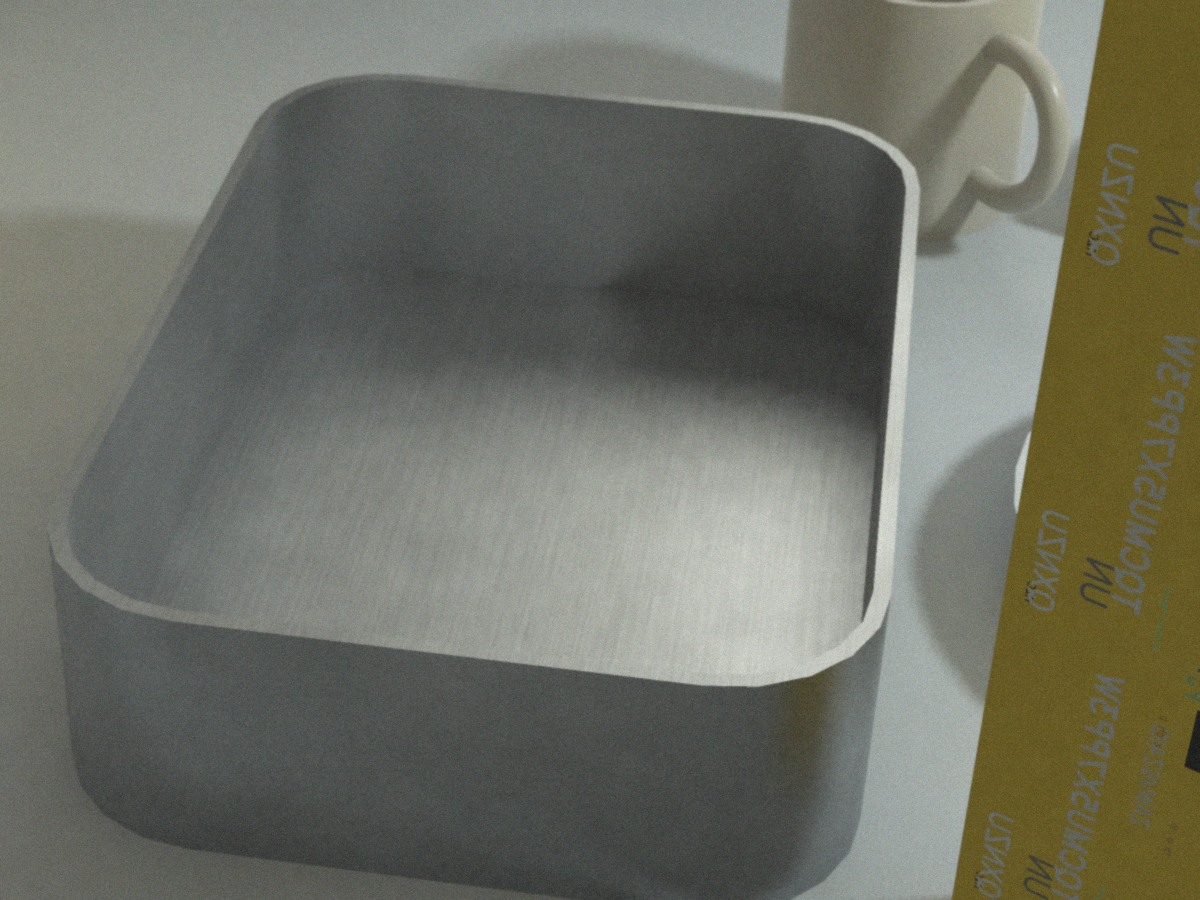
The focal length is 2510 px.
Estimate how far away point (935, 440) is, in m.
0.743
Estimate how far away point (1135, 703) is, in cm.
47.9
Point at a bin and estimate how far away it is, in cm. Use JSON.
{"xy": [508, 479], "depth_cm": 71.4}
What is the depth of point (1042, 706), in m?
0.493
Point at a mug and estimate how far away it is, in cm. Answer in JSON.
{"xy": [936, 97], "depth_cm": 80.4}
